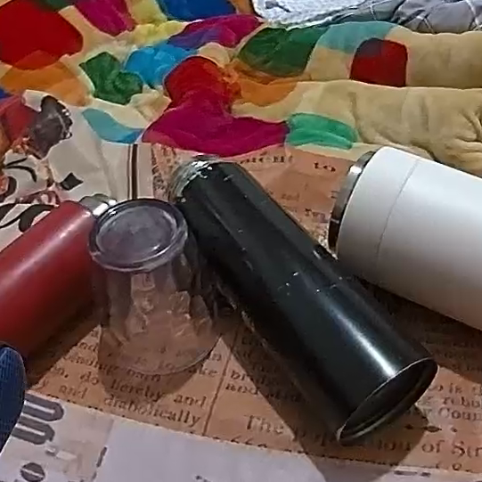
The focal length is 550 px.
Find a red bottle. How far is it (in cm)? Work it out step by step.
Pixel: (36, 283)
Endpoints: (15, 238), (79, 313)
Span in the image = sqrt((79 - 15)**2 + (313 - 238)**2) = 99 px
Real span ~ 5.8 cm
Depth = focal length * real span / span in the image = 550 * 5.8 / 99 = 32.2 cm
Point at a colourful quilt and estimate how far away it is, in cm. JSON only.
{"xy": [160, 50], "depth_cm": 85.2}
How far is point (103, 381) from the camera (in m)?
0.297
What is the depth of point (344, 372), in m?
0.235
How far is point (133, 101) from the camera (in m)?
0.769
